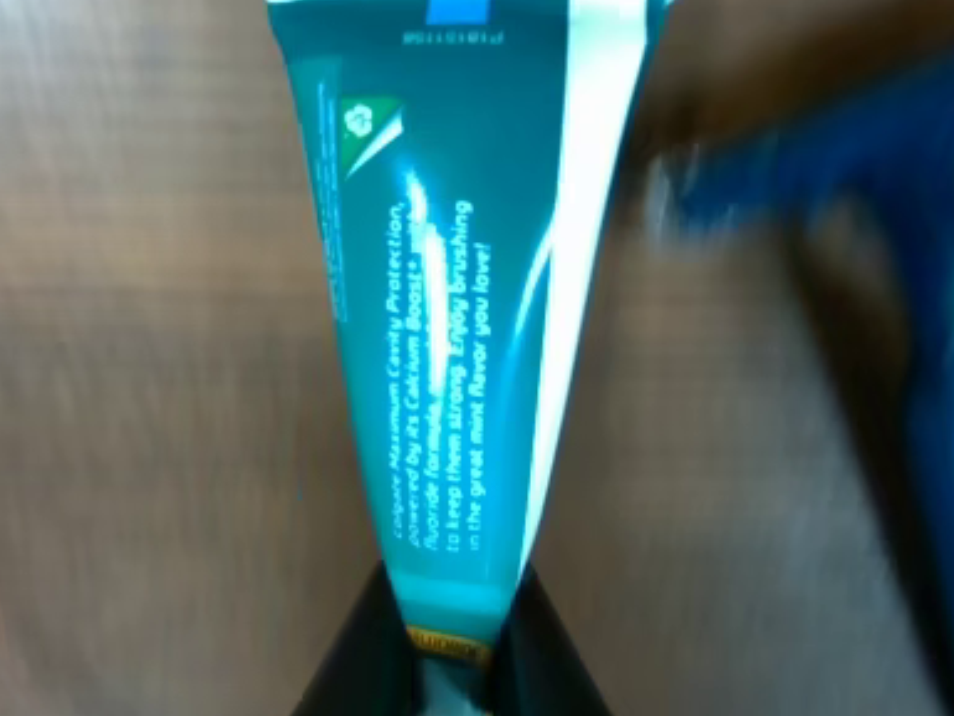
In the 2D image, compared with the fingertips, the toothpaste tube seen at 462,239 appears higher.
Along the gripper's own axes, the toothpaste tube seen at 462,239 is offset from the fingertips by 1 millimeter to the right, 49 millimeters up and 9 millimeters back.
